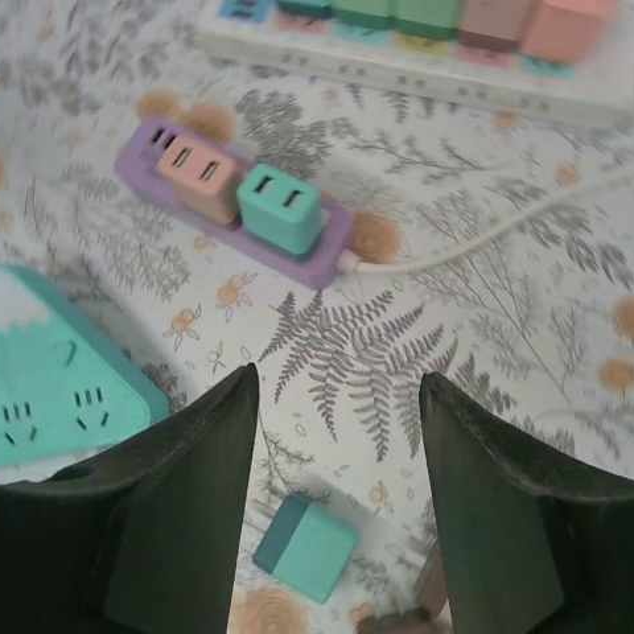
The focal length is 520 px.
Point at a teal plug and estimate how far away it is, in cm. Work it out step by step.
Location: (279, 204)
Opposite edges: (238, 189), (321, 230)
Apparent size = √((321 - 238)² + (230 - 189)²) = 93 px
Physical size ≈ 5.0 cm
Depth = focal length · physical size / apparent size = 520 · 5.0 / 93 = 28.0 cm
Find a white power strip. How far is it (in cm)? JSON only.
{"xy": [447, 85], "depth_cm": 35.0}
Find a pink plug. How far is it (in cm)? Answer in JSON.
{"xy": [194, 172], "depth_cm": 27.8}
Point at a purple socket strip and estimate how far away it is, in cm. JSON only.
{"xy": [138, 155], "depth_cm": 33.5}
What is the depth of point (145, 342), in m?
0.335
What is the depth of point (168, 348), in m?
0.333
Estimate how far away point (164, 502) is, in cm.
7.2
